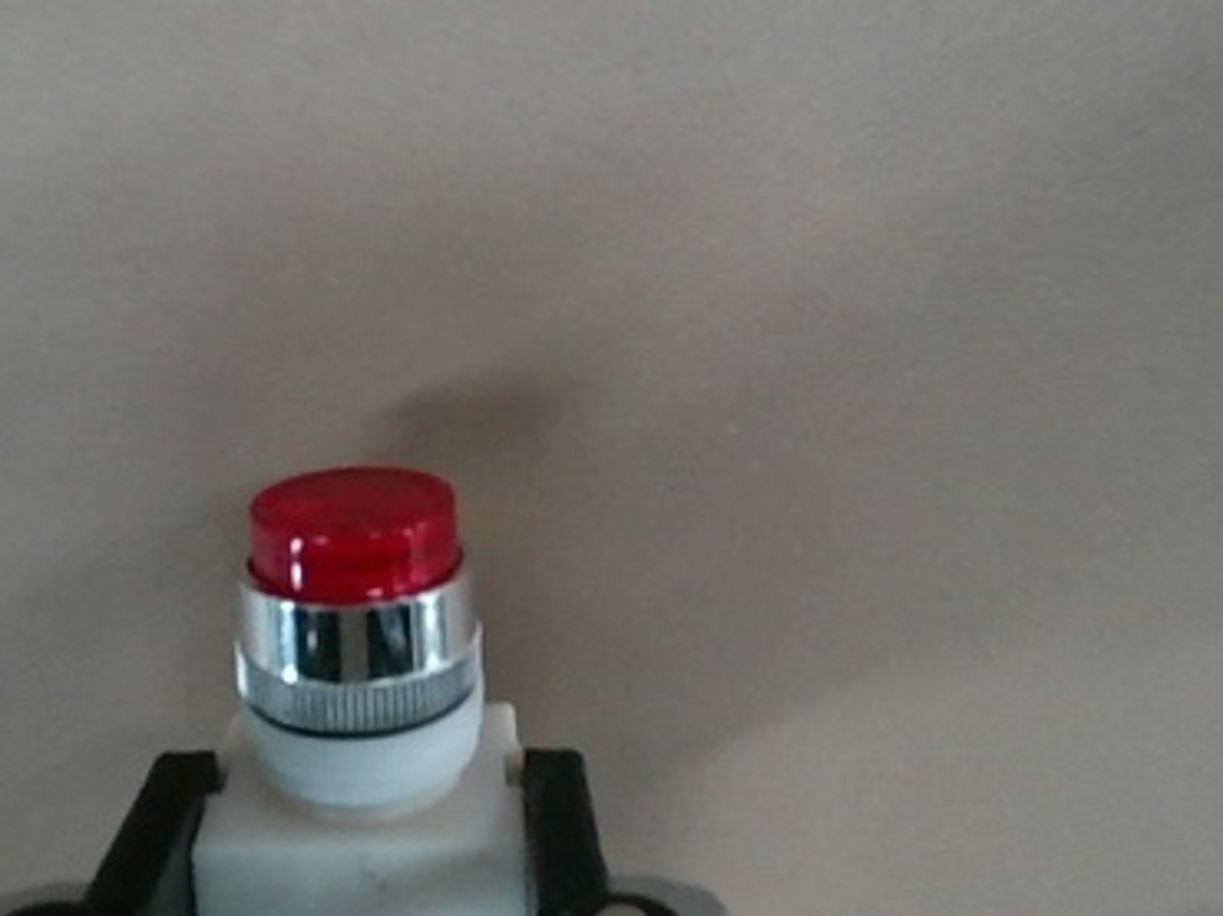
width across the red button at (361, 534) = 2 cm
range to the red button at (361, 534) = 14 cm
